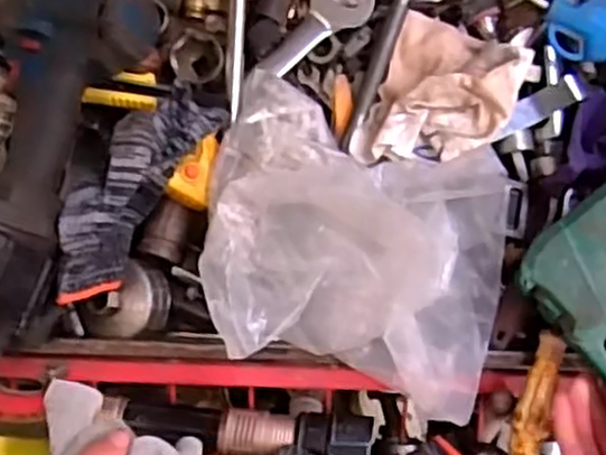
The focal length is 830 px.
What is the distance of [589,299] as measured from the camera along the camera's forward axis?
54.4 cm

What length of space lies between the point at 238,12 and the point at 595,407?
0.395 meters

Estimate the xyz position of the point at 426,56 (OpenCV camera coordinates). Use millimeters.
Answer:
(98, -136, 657)

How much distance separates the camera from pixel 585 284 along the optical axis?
54.9cm

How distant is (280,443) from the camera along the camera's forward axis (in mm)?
603

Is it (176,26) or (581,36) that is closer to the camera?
(581,36)

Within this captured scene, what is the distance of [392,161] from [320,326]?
0.135 metres

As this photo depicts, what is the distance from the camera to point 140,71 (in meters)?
0.647

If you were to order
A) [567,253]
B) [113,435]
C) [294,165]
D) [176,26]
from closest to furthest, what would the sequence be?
[113,435]
[567,253]
[294,165]
[176,26]

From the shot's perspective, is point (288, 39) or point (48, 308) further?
point (288, 39)

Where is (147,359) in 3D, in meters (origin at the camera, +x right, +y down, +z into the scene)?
(-0.117, 0.099, 0.632)

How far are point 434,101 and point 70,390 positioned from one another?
0.332m

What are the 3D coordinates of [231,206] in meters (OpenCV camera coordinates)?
(-0.051, -0.015, 0.596)

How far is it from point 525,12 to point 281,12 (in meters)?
0.200

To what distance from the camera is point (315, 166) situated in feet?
2.001

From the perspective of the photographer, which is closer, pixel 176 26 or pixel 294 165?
pixel 294 165

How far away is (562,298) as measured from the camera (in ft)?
1.804

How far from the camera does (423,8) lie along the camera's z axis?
0.676 metres

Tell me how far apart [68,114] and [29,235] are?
97mm

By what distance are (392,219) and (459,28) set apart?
18.8cm

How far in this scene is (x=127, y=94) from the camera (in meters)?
0.645

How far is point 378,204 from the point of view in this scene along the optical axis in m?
0.583

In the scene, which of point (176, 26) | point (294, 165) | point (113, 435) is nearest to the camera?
point (113, 435)
